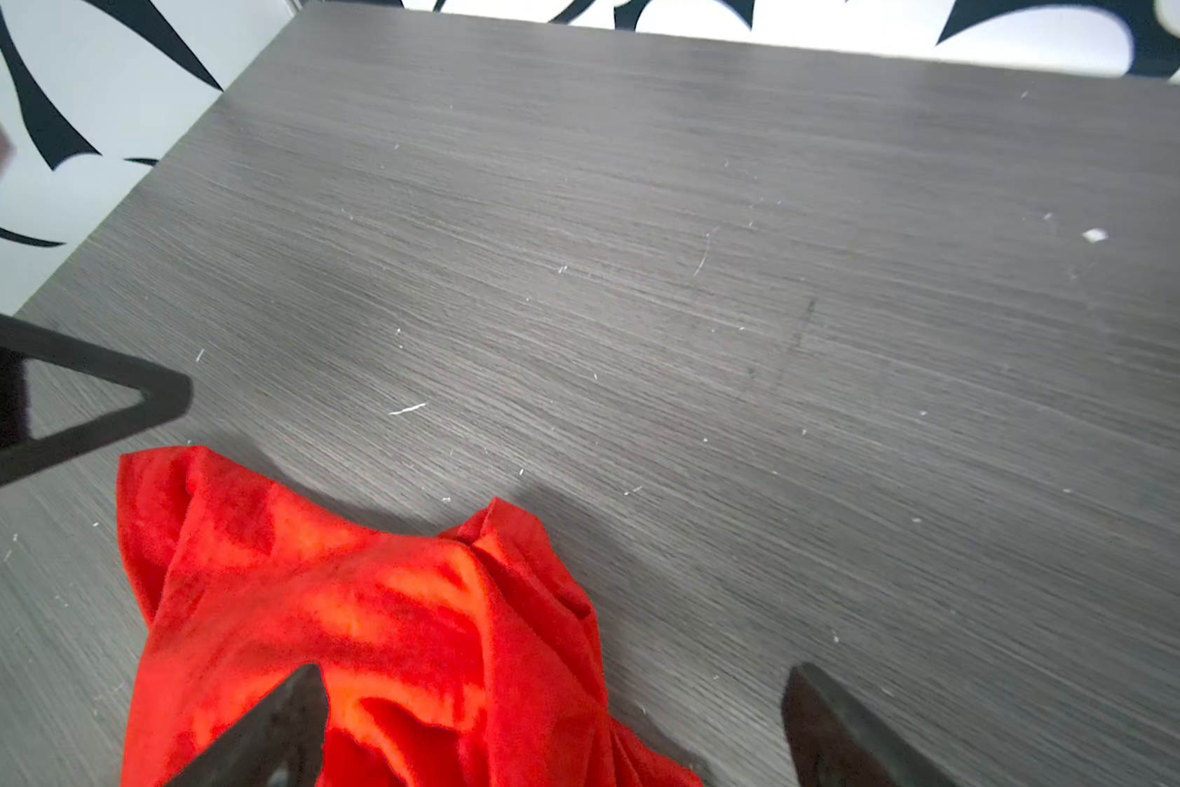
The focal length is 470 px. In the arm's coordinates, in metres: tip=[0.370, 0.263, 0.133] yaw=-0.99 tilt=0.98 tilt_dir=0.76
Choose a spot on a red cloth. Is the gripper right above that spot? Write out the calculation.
Red cloth: at (446, 630)
Spot straight below the gripper: (630, 684)
Gap right in the image: about -0.065 m
Gap up in the image: about 0.019 m
Image right, in the arm's axes = (cos(yaw), sin(yaw)) = (cos(-0.99), sin(-0.99)) = (0.549, -0.836)
Image up, in the arm's axes = (-sin(yaw), cos(yaw)) = (0.836, 0.549)
Move = gap right * image right + gap up * image up = -0.065 * (0.549, -0.836) + 0.019 * (0.836, 0.549) = (-0.020, 0.065) m
New position = tip + move = (0.370, 0.263) + (-0.020, 0.065) = (0.350, 0.328) m
Length of the move = sqrt((-0.020)^2 + 0.065^2) = 0.068 m
Lined up (within 0.02 m)? 0.068 >= 0.02, so no
